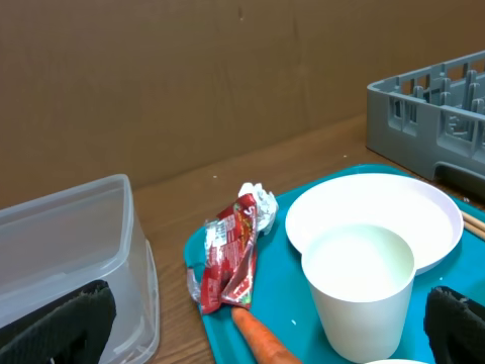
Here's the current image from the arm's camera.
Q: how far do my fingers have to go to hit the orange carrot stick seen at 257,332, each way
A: Looks like 0.4 in left, 6.2 in down and 4.6 in forward.
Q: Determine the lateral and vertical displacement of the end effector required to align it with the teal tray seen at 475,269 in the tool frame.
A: In the gripper's frame, pointing the fingers straight at the teal tray seen at 475,269 calls for a shift of 7.5 in right and 5.3 in down.
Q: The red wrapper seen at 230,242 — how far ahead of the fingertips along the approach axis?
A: Looks like 9.1 in.
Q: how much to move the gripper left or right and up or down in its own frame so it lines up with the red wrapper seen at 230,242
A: To center the red wrapper seen at 230,242 on the tool axis, the gripper moves 1.7 in left and 5.9 in down.
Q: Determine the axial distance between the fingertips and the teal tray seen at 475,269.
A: Around 6.6 in forward.
